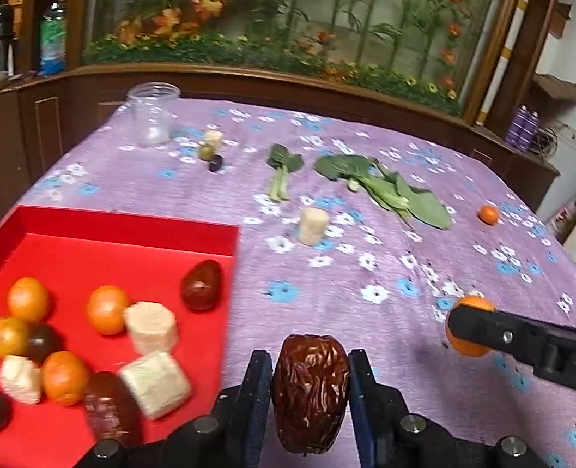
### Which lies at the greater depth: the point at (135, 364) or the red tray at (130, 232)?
red tray at (130, 232)

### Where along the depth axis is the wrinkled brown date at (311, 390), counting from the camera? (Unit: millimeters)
97

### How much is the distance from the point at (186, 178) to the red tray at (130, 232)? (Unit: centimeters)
14.2

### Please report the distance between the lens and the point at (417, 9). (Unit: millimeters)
1151

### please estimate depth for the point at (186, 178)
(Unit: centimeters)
40.3

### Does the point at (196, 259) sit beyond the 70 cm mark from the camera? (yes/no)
no

